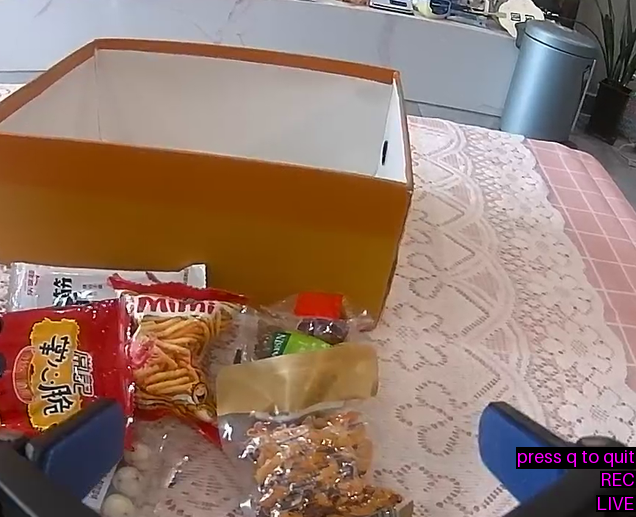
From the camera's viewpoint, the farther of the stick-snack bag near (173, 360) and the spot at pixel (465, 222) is the spot at pixel (465, 222).
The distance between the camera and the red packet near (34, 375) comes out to 25.2cm.
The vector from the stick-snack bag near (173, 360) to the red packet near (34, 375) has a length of 7.5cm.
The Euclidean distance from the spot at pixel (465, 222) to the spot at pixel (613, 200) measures 24.6cm.
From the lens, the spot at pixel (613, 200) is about 60.3cm away.
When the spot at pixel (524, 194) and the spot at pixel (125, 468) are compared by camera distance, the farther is the spot at pixel (524, 194).
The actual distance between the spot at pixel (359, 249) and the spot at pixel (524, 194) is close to 31.5cm.
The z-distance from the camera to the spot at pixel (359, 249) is 33.2cm.
